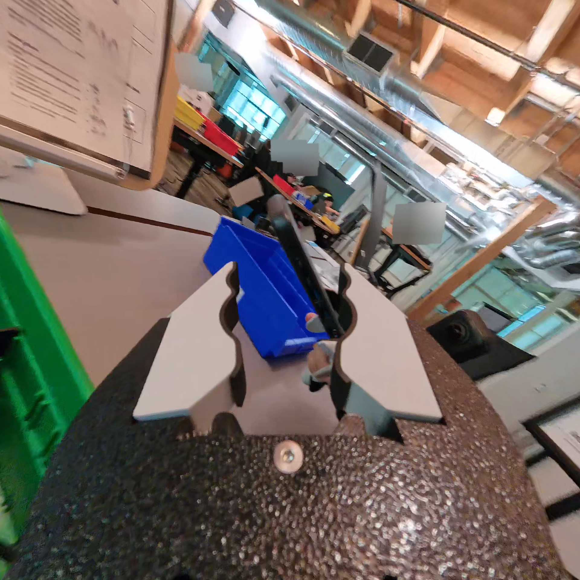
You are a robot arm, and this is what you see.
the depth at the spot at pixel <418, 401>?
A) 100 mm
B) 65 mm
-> B
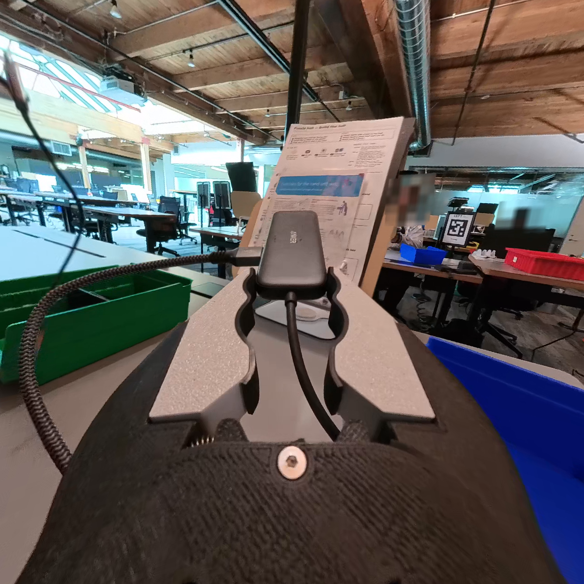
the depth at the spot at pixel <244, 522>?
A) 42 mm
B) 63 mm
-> A
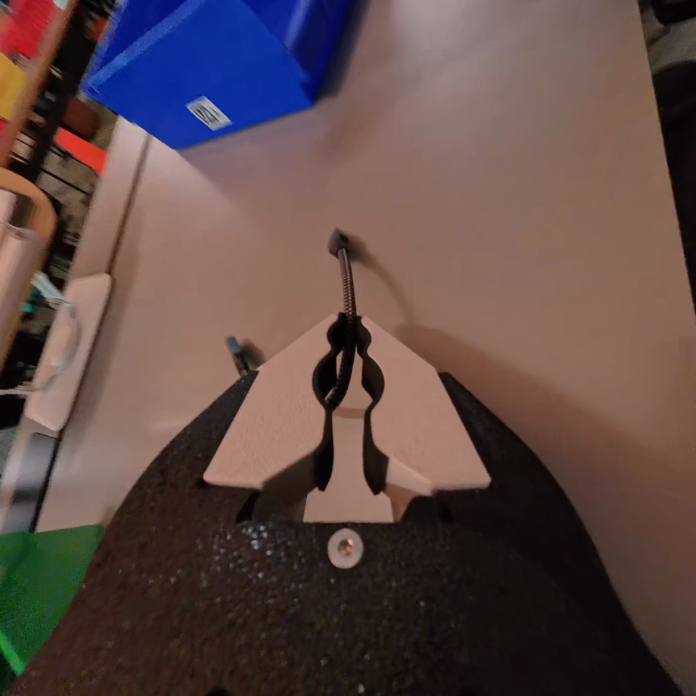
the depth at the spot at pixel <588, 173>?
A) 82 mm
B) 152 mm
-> B
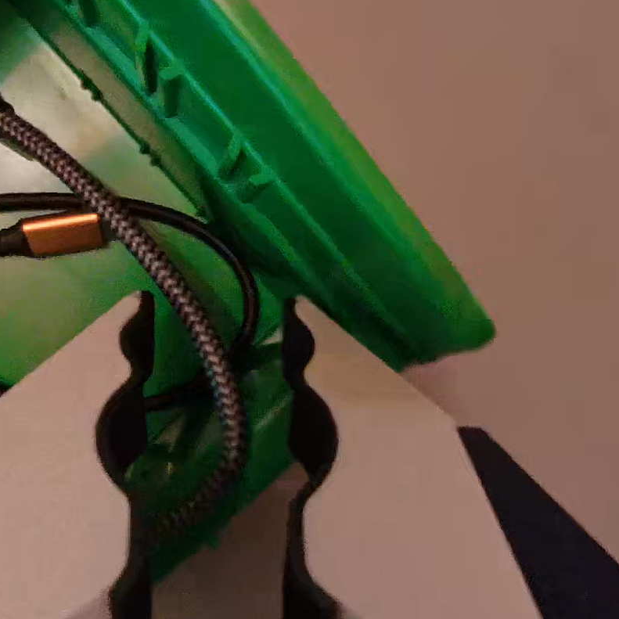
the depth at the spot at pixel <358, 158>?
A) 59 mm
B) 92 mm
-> B
